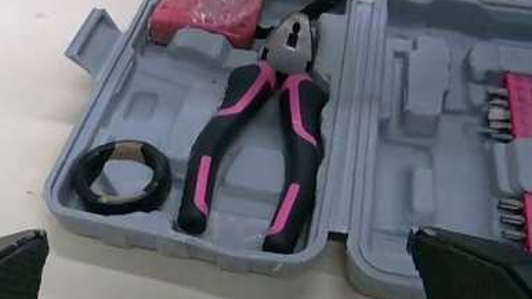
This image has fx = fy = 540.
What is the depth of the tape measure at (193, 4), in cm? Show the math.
Real size ≈ 5.9 cm
Endpoints: (157, 3), (261, 8)
Size in the image = √((261 - 157)² + (8 - 3)²) = 104 px
Distance = focal length × real size / size in the image = 540 × 5.9 / 104 = 30.6 cm
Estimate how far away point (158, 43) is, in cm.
30.8
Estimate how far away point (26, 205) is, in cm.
25.8
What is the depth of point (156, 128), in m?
0.268
